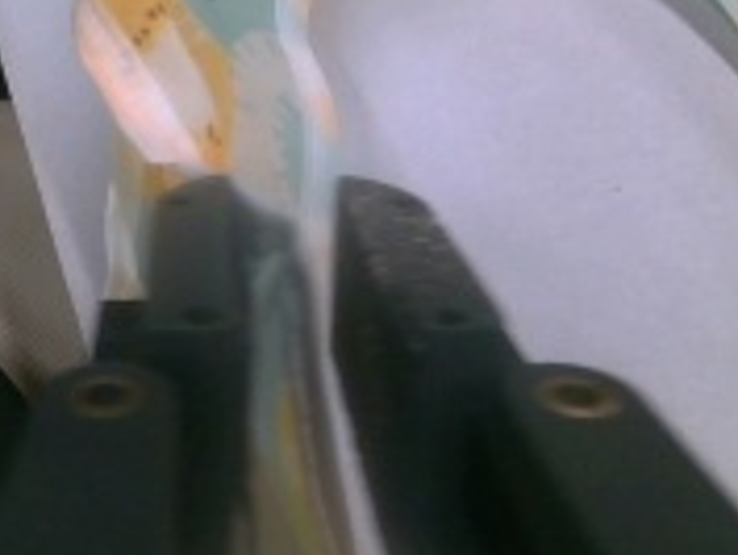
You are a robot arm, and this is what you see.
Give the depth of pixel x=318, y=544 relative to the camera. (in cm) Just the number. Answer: 8.7
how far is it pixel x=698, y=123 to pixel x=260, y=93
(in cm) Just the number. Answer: 9.9
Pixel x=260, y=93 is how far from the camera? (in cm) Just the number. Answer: 9.7
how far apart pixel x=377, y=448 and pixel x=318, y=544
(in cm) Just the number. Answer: 1.3
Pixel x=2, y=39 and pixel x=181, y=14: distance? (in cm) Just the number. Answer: 8.3
